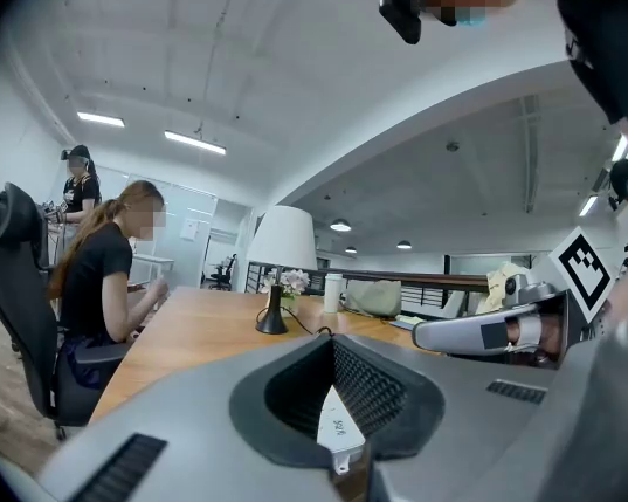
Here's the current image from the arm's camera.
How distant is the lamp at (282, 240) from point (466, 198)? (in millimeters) Around 4318 mm.
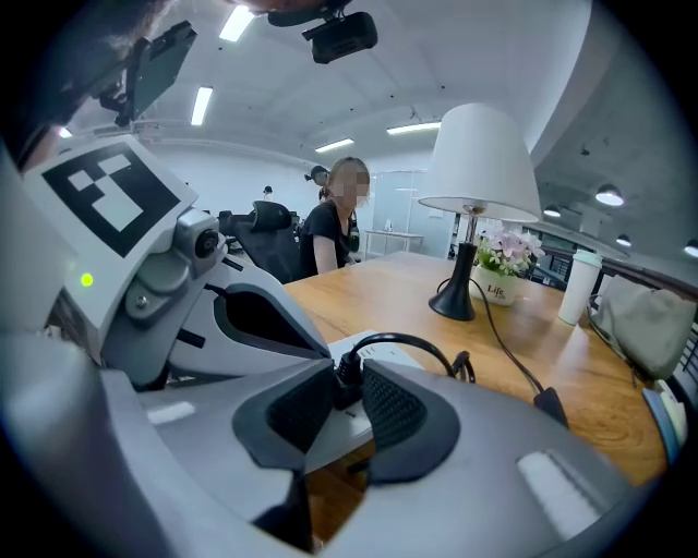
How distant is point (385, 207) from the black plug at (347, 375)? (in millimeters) Around 4555 mm.
